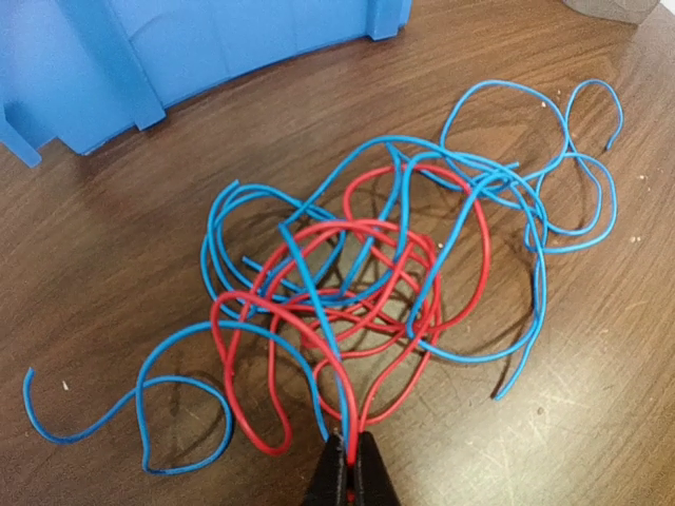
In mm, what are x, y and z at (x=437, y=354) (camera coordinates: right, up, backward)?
(32, -32, -121)

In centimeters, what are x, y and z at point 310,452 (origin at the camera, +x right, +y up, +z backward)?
(-1.3, -6.7, -11.3)

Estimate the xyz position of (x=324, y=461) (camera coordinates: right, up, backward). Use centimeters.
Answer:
(-0.5, -4.6, -7.5)

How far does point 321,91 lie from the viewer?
16.4cm

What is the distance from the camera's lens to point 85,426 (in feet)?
0.361

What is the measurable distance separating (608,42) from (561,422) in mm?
298

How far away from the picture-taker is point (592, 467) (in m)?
0.109

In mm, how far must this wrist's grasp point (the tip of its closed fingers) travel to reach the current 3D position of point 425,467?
39

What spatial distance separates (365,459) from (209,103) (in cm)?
17.2

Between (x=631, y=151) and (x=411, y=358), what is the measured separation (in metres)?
0.188

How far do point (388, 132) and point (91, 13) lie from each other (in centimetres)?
13.9

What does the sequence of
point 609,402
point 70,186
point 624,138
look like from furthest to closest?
point 624,138 → point 70,186 → point 609,402

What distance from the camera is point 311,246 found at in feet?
0.377

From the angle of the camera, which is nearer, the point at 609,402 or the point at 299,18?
the point at 609,402

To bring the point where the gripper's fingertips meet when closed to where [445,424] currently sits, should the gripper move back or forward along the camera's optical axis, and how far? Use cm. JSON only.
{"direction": "forward", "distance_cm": 2.4}

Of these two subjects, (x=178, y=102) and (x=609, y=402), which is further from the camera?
(x=178, y=102)

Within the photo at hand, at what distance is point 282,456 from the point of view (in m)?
0.112

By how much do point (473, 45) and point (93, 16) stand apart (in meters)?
0.203

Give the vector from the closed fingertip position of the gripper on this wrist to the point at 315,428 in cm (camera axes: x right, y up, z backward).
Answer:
(-1.2, -0.5, -2.3)

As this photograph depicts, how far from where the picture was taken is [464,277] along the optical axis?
135 mm

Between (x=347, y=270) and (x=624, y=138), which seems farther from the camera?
(x=624, y=138)

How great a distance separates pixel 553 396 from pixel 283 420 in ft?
0.347

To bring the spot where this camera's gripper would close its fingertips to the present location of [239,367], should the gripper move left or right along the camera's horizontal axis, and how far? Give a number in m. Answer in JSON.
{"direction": "left", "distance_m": 0.040}

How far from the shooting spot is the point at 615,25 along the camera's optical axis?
0.217 meters

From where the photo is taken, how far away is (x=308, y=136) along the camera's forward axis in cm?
15.4

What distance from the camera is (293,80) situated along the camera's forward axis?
16.6 cm

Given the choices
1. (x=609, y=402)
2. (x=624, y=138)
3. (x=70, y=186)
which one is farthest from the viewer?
(x=624, y=138)
